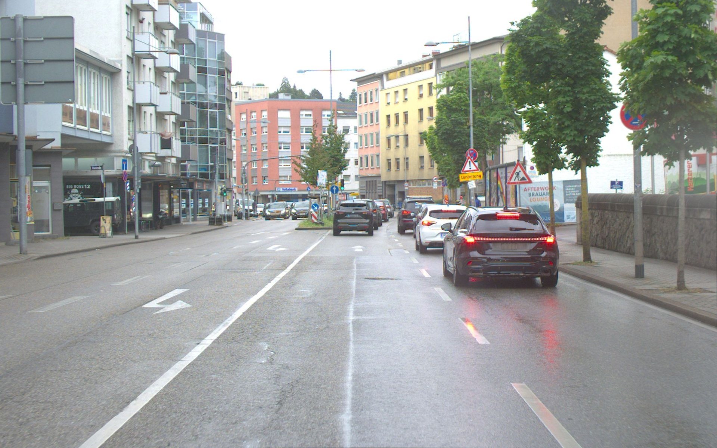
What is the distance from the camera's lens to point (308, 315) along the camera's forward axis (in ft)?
57.9

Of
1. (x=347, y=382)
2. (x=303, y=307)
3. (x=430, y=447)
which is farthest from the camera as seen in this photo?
(x=303, y=307)

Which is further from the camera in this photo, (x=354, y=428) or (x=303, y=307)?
(x=303, y=307)

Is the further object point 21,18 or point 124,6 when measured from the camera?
point 124,6

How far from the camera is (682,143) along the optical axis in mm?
20078

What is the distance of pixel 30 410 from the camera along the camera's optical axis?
9468 millimetres

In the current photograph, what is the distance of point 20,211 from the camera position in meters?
47.9

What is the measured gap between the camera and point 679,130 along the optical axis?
65.1ft

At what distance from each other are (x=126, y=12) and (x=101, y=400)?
6241 centimetres

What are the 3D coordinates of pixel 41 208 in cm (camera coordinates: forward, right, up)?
(5094, -1254, 43)

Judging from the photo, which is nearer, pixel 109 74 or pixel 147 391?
pixel 147 391

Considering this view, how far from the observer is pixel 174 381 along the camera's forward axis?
1103 centimetres

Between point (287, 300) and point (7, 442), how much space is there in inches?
472

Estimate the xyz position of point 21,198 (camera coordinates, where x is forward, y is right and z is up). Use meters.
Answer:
(47.83, -12.52, 0.78)

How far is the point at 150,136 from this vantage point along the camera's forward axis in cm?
7303

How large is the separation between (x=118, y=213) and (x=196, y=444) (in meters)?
57.3

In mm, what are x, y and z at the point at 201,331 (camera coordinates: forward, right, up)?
(15254, -1839, -1327)

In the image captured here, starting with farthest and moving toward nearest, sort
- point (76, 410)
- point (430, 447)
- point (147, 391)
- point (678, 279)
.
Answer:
point (678, 279) → point (147, 391) → point (76, 410) → point (430, 447)

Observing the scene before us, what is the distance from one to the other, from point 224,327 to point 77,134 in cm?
4569

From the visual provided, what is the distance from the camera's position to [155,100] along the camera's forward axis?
73.0m

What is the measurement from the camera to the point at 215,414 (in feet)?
31.2

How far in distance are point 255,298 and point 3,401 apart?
10.9m

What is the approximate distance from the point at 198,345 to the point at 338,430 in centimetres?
513
